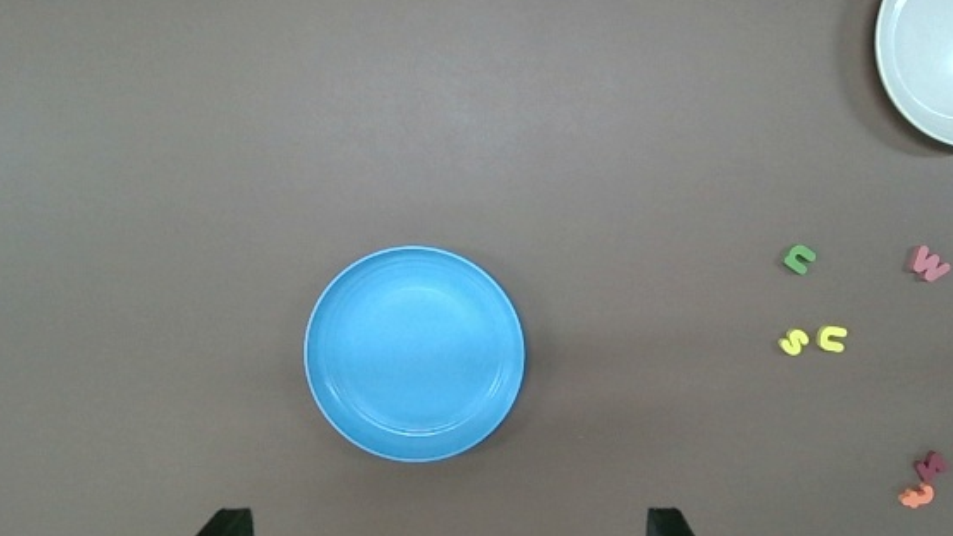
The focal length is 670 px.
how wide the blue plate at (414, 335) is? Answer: 19.7 cm.
